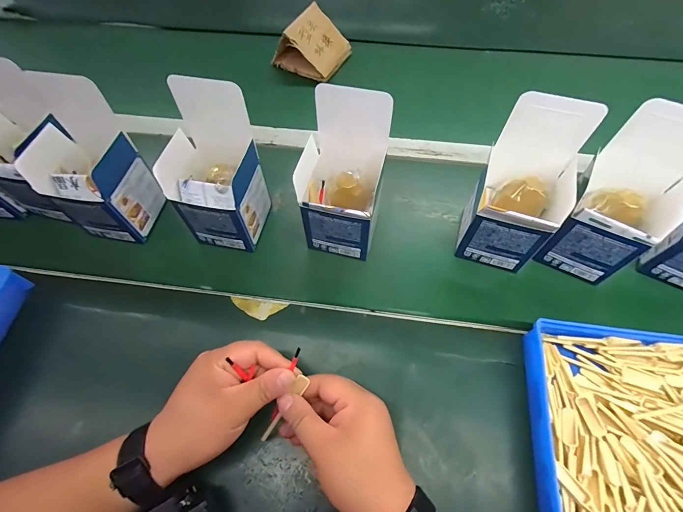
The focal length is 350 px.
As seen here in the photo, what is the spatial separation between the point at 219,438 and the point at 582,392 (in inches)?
13.67

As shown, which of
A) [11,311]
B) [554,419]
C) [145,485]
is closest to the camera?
[145,485]

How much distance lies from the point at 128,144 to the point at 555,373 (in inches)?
21.47

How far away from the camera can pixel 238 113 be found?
1.219 feet

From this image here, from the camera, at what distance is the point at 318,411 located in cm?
33.5

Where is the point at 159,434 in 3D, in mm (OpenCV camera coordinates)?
(-146, 144, 278)

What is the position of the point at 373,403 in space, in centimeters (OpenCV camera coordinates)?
(2.8, 12.7, 29.7)

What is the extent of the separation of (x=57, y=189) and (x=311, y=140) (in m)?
0.29

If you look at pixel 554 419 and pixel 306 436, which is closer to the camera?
pixel 306 436

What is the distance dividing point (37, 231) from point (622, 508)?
74.1cm

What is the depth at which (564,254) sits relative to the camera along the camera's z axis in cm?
41.8

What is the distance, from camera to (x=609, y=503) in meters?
0.30

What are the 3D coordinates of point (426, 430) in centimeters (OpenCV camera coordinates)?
(8.8, 18.0, 35.7)

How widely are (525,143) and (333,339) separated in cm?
30.3

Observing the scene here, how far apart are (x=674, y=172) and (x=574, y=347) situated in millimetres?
206

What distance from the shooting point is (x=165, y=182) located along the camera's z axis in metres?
0.39

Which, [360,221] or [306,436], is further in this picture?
[360,221]

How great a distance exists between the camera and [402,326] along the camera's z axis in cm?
39.8

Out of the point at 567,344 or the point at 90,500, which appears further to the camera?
the point at 567,344

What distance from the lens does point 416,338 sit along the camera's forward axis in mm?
391

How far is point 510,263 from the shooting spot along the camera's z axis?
0.43 meters

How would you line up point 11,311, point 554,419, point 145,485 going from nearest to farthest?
point 145,485
point 554,419
point 11,311

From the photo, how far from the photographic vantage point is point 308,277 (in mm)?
456
